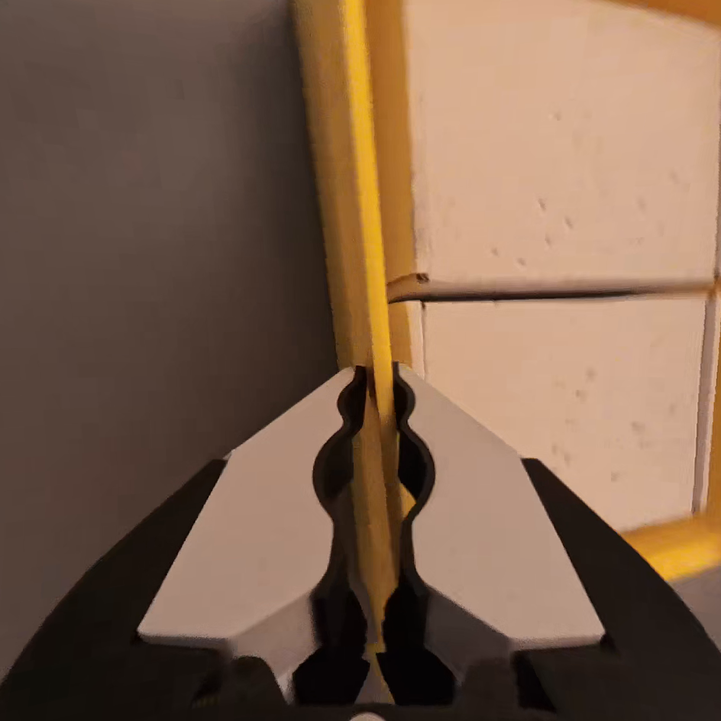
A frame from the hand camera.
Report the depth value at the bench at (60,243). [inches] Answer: 7.5
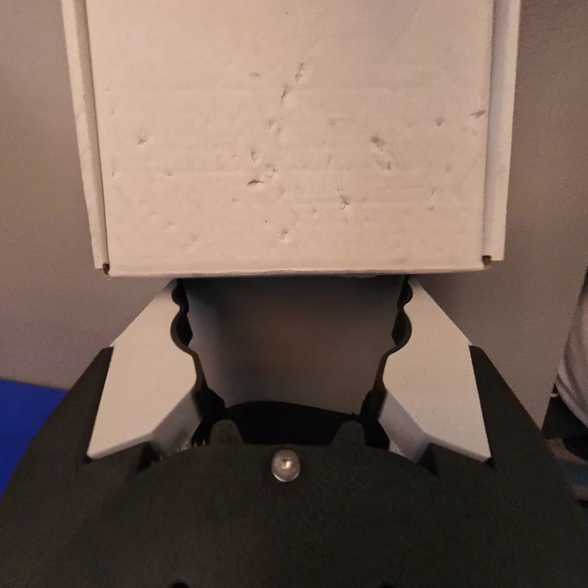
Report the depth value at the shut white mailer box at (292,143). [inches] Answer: 3.6
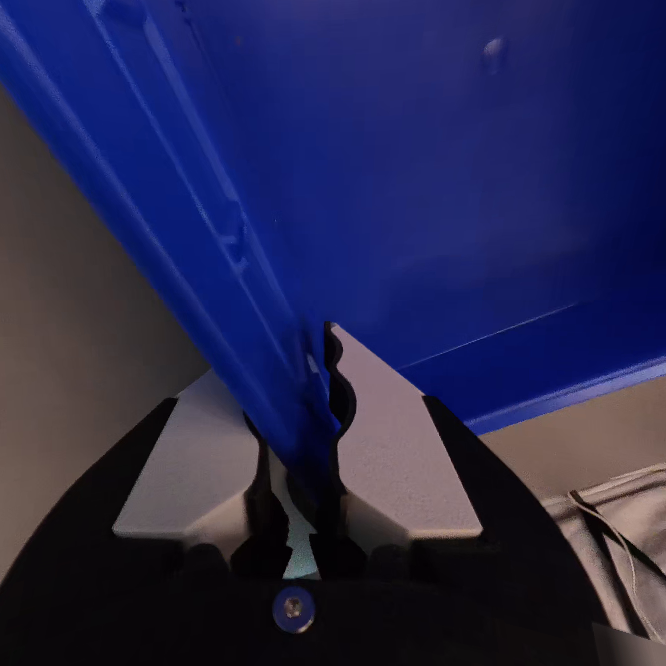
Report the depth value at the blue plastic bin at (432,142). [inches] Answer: 5.9
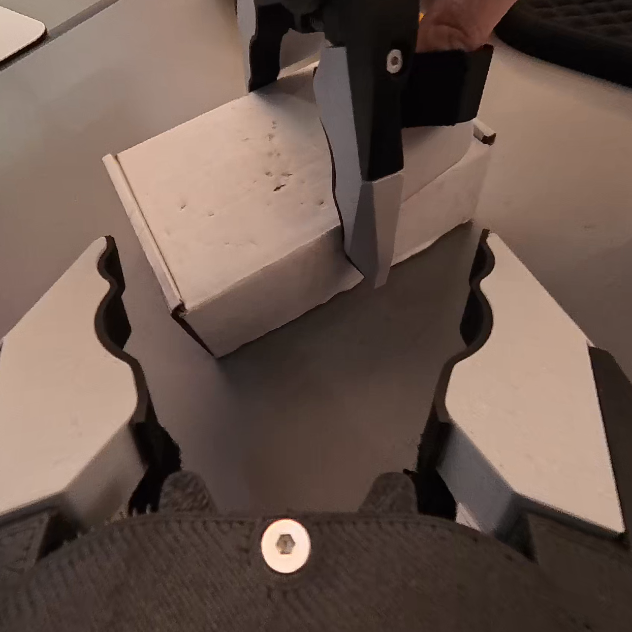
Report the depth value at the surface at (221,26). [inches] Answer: 13.5
